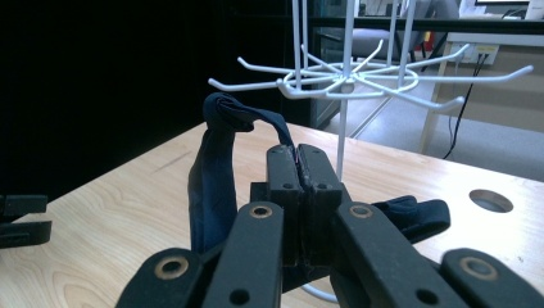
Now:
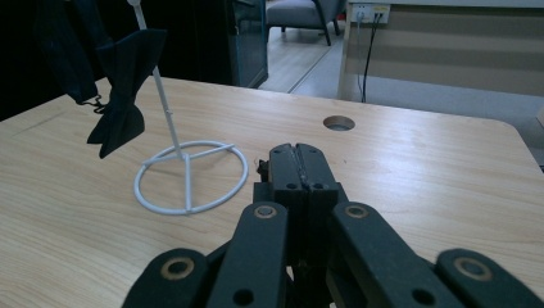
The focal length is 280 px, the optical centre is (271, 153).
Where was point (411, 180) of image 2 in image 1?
out of view
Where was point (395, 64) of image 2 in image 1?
[498, 108]
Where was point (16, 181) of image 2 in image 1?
[164, 228]
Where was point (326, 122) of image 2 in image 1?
[470, 195]
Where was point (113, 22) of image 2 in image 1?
[211, 54]
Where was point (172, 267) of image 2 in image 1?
on the gripper
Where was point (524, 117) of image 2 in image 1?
out of view
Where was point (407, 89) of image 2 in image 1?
[500, 132]
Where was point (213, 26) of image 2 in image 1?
hidden
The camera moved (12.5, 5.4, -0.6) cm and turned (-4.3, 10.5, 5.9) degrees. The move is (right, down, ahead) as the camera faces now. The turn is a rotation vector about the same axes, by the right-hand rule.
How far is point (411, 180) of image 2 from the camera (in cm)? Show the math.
Same point in image 1: out of view, so can't triangulate
Depth ≈ 32.6 cm
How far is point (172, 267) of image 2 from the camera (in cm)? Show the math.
Same point in image 1: it moves with the camera, so can't triangulate
Depth ≈ 5.7 cm
